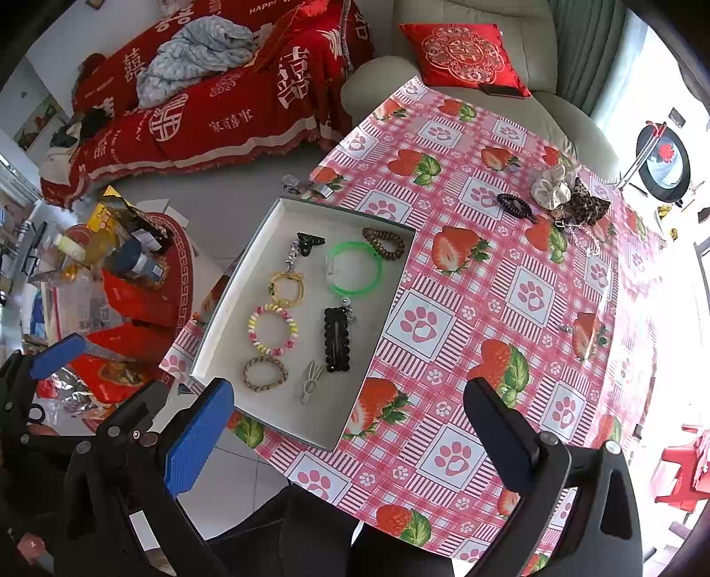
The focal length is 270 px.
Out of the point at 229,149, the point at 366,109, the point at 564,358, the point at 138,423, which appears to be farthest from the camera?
the point at 229,149

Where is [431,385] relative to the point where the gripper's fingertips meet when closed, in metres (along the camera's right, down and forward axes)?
(0.102, 0.064, 0.183)

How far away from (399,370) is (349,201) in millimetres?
264

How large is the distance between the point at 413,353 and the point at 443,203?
0.775 feet

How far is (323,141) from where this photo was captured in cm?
97.1

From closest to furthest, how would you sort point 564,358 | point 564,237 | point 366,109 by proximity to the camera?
point 564,358 < point 564,237 < point 366,109

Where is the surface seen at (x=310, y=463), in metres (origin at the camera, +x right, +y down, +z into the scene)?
(-0.046, 0.199, 0.296)

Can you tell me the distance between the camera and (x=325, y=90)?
760 millimetres

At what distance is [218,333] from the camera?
0.352 metres

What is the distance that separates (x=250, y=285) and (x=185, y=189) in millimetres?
1271

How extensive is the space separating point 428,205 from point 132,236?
734mm

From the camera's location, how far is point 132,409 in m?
0.097

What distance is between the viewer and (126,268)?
1.670 ft

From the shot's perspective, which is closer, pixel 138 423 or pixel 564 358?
pixel 138 423

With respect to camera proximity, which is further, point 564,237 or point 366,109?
point 366,109

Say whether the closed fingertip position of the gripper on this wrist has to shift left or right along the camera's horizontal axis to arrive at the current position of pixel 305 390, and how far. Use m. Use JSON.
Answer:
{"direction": "left", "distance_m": 0.052}

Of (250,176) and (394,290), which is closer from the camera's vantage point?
(394,290)

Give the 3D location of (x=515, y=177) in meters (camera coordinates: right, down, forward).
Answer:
(0.310, -0.231, 0.397)

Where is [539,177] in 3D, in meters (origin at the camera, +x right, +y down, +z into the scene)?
(0.349, -0.228, 0.367)

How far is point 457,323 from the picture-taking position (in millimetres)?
332

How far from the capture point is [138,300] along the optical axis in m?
0.498

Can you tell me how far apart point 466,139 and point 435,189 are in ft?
0.581

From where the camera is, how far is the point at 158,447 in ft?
0.204

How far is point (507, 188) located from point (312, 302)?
1.266 feet

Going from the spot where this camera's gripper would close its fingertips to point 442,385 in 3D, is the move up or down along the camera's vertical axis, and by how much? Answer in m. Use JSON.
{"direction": "down", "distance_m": 0.065}

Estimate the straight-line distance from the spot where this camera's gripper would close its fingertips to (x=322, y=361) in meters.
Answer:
0.207

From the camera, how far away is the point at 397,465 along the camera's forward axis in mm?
287
